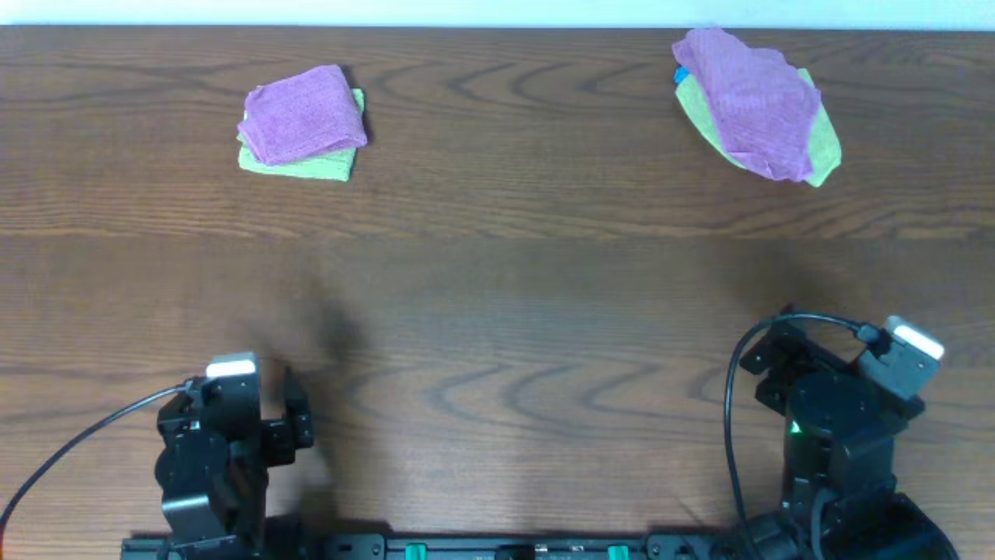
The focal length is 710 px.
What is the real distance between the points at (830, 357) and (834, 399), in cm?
11.5
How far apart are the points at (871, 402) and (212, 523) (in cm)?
48.5
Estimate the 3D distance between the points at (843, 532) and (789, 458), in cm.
6.1
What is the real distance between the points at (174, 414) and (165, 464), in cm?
12.0
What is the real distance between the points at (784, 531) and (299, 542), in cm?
47.5
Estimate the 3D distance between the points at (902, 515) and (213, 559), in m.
0.52
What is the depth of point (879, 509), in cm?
50.2
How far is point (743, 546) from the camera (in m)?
0.69
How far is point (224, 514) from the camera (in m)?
0.55
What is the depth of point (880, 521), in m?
0.50
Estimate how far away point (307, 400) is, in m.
0.69
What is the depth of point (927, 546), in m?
0.47
